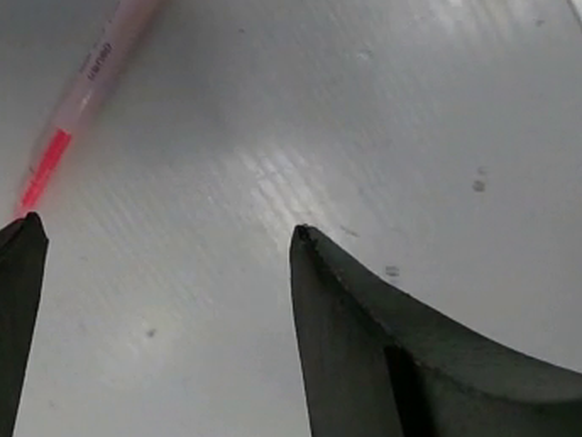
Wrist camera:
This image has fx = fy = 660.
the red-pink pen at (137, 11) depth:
18.3 cm
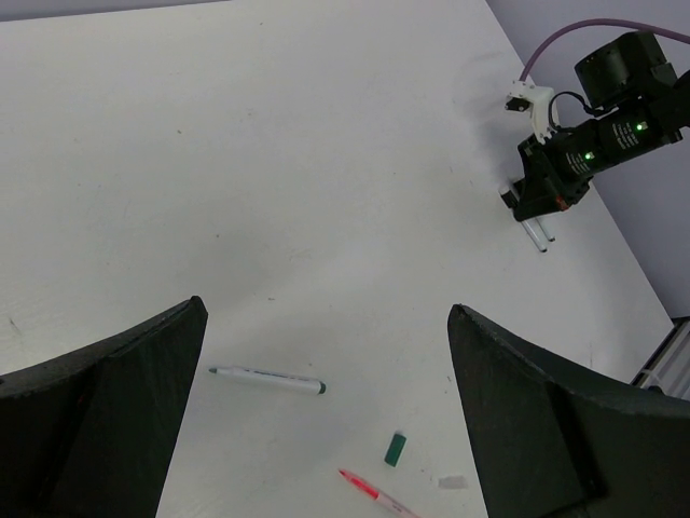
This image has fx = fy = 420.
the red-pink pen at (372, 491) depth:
40.8 cm
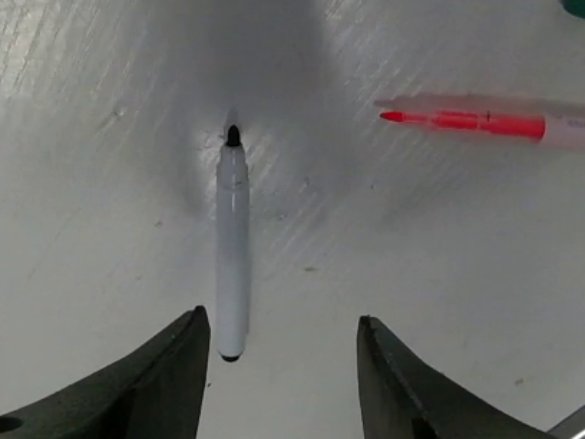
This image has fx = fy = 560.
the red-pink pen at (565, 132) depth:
15.7 cm
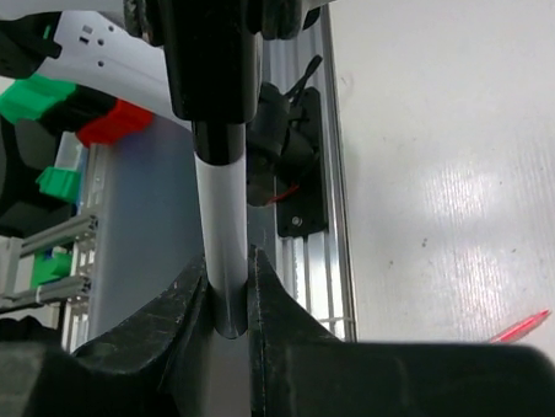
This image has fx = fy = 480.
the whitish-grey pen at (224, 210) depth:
9.6 cm
